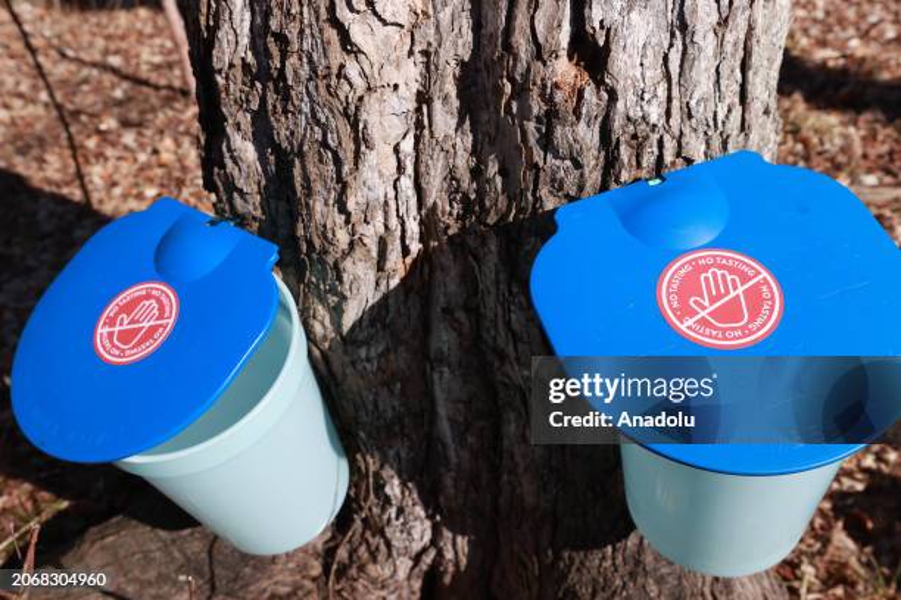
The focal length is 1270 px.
Q1. Measure how far the sap bucket @ (186, 375) and the white plastic bucket @ (258, 452) are from each other.
(a) 6.0 centimeters
(b) 20.2 centimeters
(c) 37.0 centimeters
(d) 11.0 centimeters
A1. (d) 11.0 centimeters

Q2. will need to grip the sap bucket @ (186, 375), how wide is it
(a) 52.8 centimeters
(b) 24.6 centimeters
(c) 113.4 centimeters
A2. (b) 24.6 centimeters

Q3. Could you tell me the width of the red circular sticker @ (720, 299)?
(a) 10.2 centimeters
(b) 4.8 centimeters
A3. (a) 10.2 centimeters

Q4. Estimate depth: the red circular sticker @ (720, 299).
(a) 102.0 centimeters
(b) 192.8 centimeters
A4. (a) 102.0 centimeters

